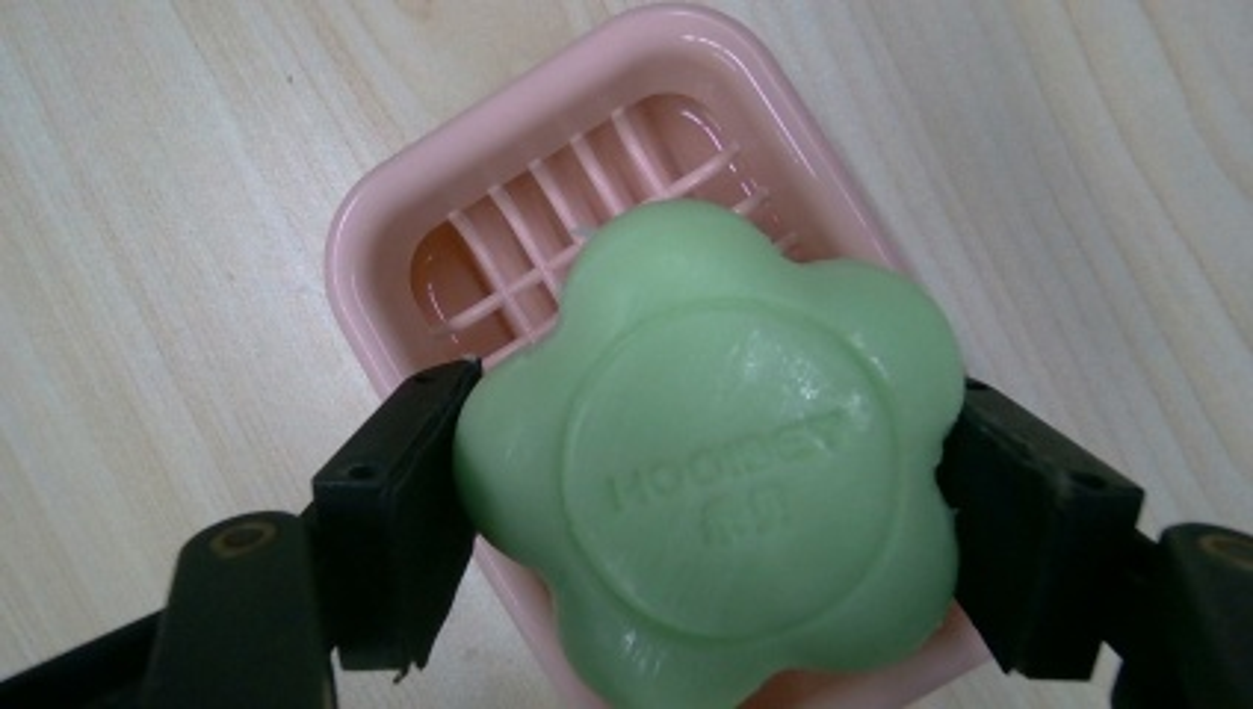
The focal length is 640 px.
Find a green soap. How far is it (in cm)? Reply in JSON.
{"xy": [698, 447], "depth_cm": 6.9}
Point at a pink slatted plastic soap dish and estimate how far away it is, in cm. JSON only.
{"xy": [660, 113], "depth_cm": 11.6}
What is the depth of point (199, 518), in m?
0.143
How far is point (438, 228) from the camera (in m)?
0.121
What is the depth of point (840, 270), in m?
0.076
